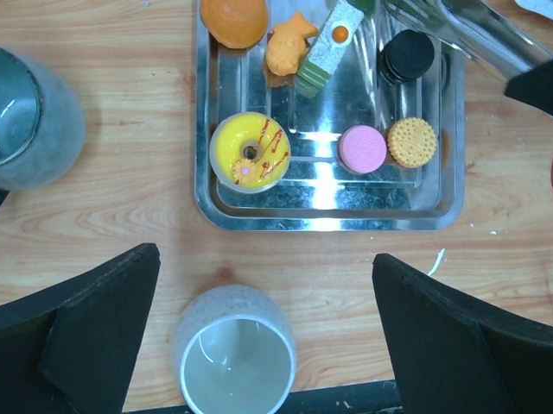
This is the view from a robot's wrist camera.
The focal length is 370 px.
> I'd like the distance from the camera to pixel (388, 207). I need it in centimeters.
Looks like 36.4 cm.
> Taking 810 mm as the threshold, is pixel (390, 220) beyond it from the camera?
Nope.
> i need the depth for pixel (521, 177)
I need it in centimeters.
Somewhere near 39.4 cm.
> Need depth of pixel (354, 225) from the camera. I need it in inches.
I'd say 13.7 in.
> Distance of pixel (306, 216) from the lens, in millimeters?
That's 345 mm.
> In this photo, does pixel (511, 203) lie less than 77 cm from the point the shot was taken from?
Yep.
